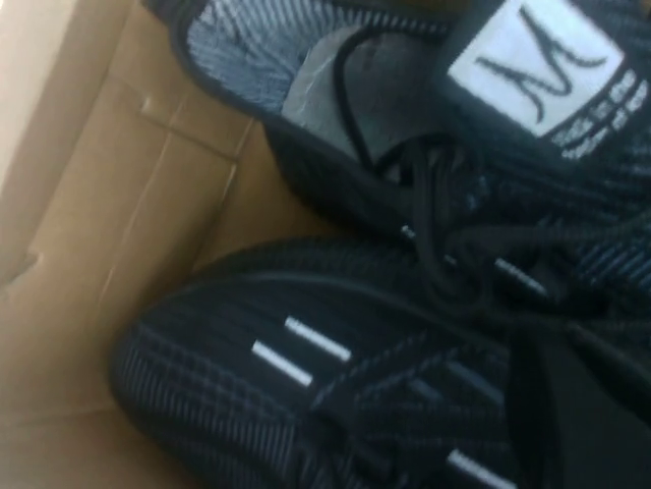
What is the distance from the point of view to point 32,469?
190 millimetres

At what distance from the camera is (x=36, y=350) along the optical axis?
222mm

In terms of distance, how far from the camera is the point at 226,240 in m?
0.278

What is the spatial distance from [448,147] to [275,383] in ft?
0.266

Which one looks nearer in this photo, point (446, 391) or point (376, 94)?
point (446, 391)

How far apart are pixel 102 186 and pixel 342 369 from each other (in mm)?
114

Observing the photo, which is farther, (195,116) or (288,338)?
(195,116)

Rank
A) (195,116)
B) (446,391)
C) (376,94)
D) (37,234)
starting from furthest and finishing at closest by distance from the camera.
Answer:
(195,116), (37,234), (376,94), (446,391)

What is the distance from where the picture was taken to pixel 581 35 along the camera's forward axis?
125 mm

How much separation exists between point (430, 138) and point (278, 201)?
111mm

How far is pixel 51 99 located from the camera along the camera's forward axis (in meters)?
0.192

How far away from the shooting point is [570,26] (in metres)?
0.125

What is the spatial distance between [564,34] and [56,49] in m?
0.146

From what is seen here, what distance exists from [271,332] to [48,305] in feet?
0.304

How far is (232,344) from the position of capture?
0.181 m

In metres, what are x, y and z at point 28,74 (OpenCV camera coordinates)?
(-0.086, -0.053, 0.184)

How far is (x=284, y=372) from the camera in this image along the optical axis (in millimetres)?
171

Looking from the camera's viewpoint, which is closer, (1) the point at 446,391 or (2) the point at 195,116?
(1) the point at 446,391

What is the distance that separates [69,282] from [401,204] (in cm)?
12.5

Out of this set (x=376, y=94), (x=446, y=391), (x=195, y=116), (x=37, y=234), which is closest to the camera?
(x=446, y=391)

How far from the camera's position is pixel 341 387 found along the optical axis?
0.164m

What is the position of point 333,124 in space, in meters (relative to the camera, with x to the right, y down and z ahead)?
(0.005, -0.038, 0.181)

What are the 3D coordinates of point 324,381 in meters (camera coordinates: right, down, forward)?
(0.002, 0.035, 0.166)
